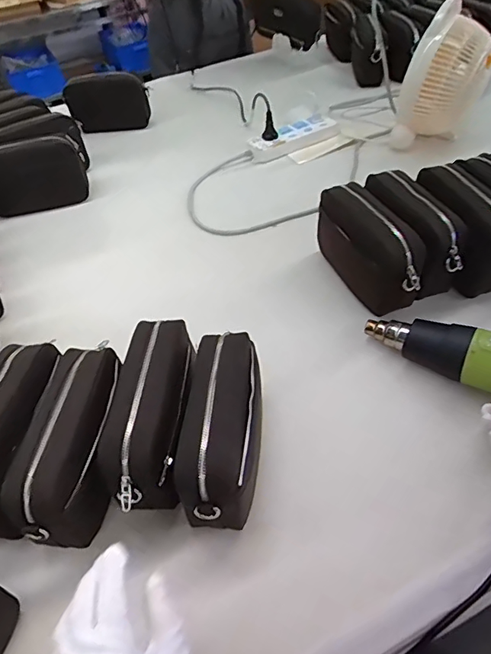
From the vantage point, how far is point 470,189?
25.38 inches

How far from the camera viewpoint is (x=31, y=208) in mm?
899

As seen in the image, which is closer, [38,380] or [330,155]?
[38,380]

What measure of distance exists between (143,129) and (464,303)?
0.795 m

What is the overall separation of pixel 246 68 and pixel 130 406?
111.9 centimetres

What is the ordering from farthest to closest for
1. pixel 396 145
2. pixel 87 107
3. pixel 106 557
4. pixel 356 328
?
pixel 87 107 → pixel 396 145 → pixel 356 328 → pixel 106 557

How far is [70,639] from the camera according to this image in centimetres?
34.0

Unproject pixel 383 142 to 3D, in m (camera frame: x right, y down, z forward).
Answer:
(0.289, -0.389, 0.998)

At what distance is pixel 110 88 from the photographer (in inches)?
41.08

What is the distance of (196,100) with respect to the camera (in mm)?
1201

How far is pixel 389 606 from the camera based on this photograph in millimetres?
435

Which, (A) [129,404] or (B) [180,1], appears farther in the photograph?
(B) [180,1]

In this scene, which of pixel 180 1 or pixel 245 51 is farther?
pixel 245 51

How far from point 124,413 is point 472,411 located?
0.405m

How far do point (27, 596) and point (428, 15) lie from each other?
4.361ft

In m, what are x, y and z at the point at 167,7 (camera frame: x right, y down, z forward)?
(-0.207, -0.845, 1.256)

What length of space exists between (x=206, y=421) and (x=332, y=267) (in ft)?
1.239

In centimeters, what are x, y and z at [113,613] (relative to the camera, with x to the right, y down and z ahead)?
(-9.5, 20.8, 34.4)

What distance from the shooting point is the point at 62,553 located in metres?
0.482

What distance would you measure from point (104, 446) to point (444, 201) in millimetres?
526

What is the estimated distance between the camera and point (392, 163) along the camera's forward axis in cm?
99.9

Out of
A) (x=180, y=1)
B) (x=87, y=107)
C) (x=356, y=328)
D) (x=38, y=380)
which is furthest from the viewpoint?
(x=180, y=1)

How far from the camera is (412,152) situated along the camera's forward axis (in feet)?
3.266
